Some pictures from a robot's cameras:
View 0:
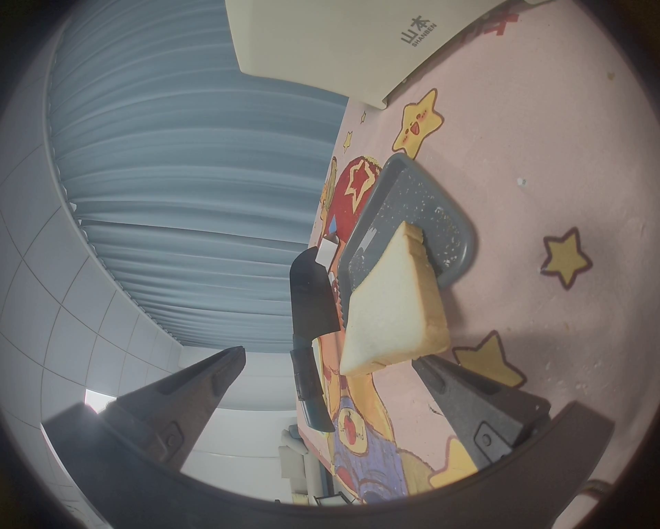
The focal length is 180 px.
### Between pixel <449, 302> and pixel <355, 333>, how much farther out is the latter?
0.041m

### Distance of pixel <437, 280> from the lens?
0.089m

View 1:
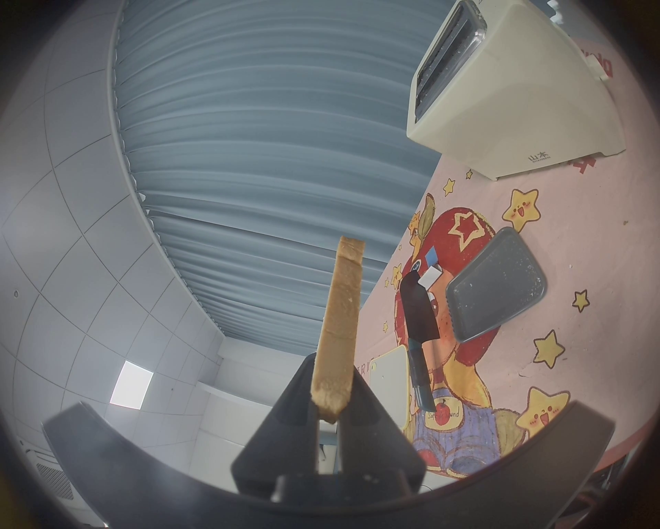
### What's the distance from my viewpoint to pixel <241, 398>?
2.458m

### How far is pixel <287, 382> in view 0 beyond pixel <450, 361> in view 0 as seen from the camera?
3.092m

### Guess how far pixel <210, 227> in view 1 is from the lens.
1.283m

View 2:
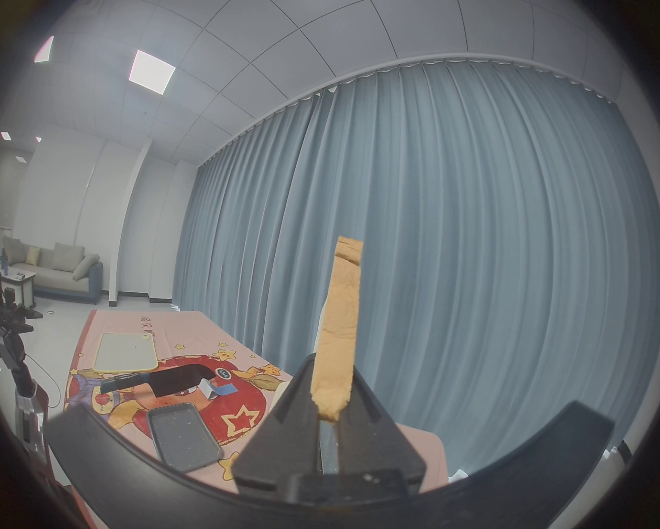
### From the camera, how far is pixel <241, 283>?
1.483m

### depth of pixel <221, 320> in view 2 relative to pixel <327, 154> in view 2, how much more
0.447m

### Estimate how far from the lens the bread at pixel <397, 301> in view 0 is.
0.086m

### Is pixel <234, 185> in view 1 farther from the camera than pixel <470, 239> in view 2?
Yep

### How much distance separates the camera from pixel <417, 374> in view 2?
0.722m

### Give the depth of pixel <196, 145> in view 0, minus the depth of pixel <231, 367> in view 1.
-2.535m

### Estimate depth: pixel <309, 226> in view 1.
1.198m

